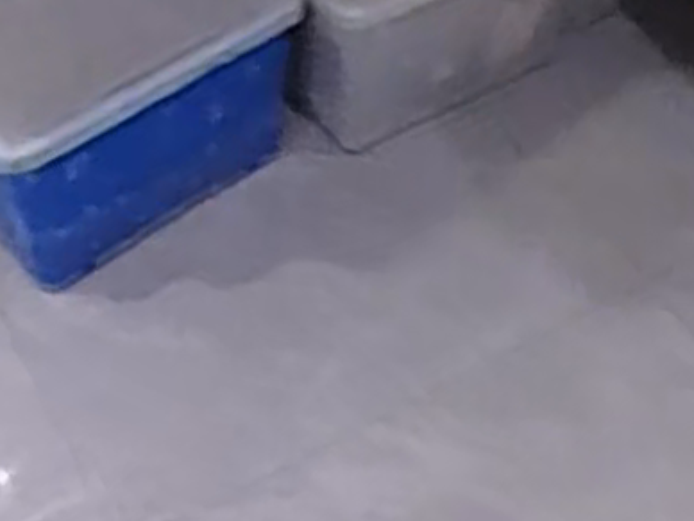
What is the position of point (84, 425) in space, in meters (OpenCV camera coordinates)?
(-0.330, 0.207, 1.653)

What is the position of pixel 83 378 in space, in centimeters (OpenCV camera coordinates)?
(-33.9, 15.1, 168.2)

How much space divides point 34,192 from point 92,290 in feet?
0.536

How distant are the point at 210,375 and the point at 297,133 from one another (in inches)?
14.81

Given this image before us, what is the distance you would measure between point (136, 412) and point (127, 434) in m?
0.029

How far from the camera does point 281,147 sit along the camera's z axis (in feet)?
5.992

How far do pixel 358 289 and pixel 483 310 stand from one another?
0.172 metres

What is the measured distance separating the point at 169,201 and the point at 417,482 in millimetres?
488

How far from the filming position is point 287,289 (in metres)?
1.756

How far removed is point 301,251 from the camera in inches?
70.09

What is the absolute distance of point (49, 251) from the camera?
1.712 meters

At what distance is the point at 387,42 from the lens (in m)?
1.732

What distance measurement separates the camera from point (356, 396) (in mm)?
1632

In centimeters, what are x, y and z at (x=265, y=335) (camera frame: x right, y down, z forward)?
(-10.6, 9.8, 170.2)

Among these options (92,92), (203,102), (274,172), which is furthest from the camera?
(274,172)

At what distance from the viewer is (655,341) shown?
67.94 inches

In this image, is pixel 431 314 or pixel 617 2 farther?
pixel 617 2

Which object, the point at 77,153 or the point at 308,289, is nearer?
the point at 77,153

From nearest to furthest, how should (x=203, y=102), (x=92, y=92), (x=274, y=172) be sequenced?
1. (x=92, y=92)
2. (x=203, y=102)
3. (x=274, y=172)

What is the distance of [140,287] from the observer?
1.751 metres

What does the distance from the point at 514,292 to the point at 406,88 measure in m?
0.319

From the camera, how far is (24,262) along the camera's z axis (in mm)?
1740

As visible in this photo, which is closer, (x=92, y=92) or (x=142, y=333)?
(x=92, y=92)
